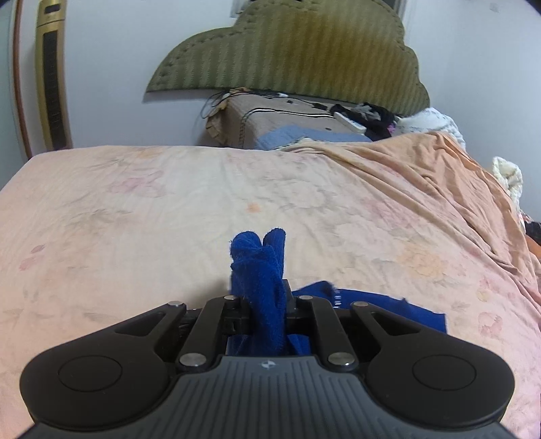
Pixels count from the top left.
What depth would a depth sensor at the camera report for point 400,294 (inches)? Round it.

13in

Camera distance of point 195,99 (inches)? Round it.

45in

does point 176,254 exceed 20in in distance from the camera
Reply YES or NO.

NO

For this image, determine the depth of point 216,74. [inches] Round it.

42in

Is the distance from the camera to point 345,114 greater than the distance to point 280,366? Reply YES or NO.

YES

4.2in: is point 268,370 farther than that from the camera? Reply YES or NO.

NO

